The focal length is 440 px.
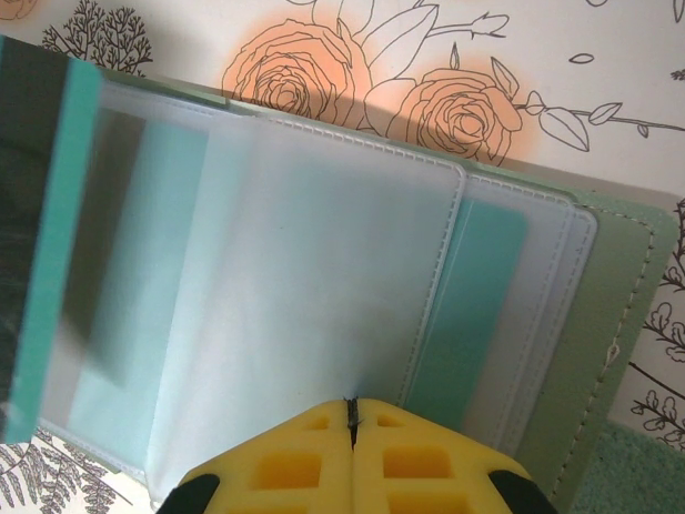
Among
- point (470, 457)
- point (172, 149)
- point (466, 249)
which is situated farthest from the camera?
point (172, 149)

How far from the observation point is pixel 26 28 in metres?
0.14

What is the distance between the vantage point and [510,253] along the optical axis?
8.5cm

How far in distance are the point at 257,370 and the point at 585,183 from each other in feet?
0.27

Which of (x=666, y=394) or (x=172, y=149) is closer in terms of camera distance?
(x=666, y=394)

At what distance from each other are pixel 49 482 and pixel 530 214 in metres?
0.15

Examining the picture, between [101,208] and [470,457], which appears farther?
[101,208]

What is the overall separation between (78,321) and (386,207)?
8.8 cm

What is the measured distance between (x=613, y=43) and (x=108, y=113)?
0.12 meters

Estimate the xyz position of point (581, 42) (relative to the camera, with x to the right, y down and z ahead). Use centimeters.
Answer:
(4.9, -4.4, 8.8)

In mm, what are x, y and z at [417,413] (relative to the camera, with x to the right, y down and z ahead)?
(16, 33, 91)

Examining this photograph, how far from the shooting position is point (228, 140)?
10.2 cm

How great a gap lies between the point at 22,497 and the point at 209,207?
0.11 meters

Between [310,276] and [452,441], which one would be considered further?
[310,276]

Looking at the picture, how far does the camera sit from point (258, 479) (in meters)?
0.07

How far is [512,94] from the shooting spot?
92mm

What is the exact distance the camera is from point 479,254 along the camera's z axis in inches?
3.40

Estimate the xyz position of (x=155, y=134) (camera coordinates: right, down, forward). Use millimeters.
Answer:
(-47, -31, 108)

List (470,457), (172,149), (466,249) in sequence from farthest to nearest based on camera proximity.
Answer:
(172,149) → (466,249) → (470,457)

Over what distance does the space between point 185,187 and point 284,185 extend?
0.03 meters

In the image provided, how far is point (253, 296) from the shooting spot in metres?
0.10

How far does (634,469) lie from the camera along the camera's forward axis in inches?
3.25

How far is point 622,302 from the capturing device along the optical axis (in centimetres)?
8.1
